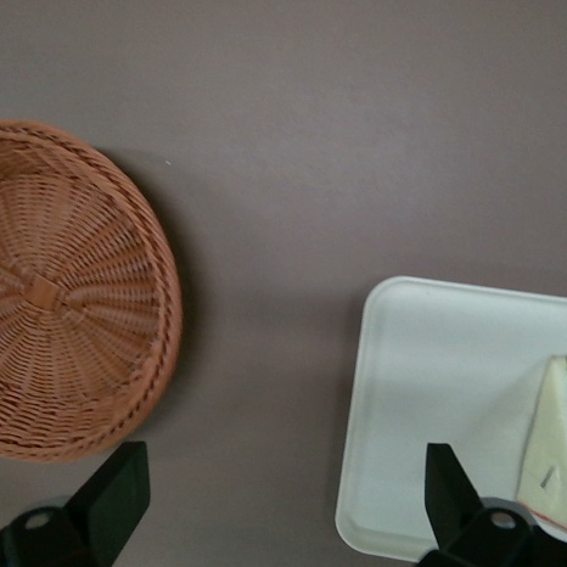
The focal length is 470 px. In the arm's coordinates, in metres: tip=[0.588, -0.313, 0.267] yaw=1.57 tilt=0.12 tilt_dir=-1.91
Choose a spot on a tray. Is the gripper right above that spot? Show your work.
Tray: pixel (444, 364)
Spot straight below the gripper: (344, 320)
Gap right in the image ≈ 0.088 m
Gap up in the image ≈ -0.039 m
Image right, in the arm's axes = (cos(yaw), sin(yaw)) = (cos(1.57), sin(1.57)) = (0.001, 1.000)
Image up, in the arm's axes = (-sin(yaw), cos(yaw)) = (-1.000, 0.001)
Move = gap right · image right + gap up · image up = 0.088 · (0.001, 1.000) + (-0.039) · (-1.000, 0.001) = (0.039, 0.088) m
New position = tip + move = (0.588, -0.313) + (0.039, 0.088) = (0.627, -0.225) m
Length of the move = √(0.039² + 0.088²) = 0.096 m
Lined up (within 0.02 m)? 0.096 ≥ 0.02, so no
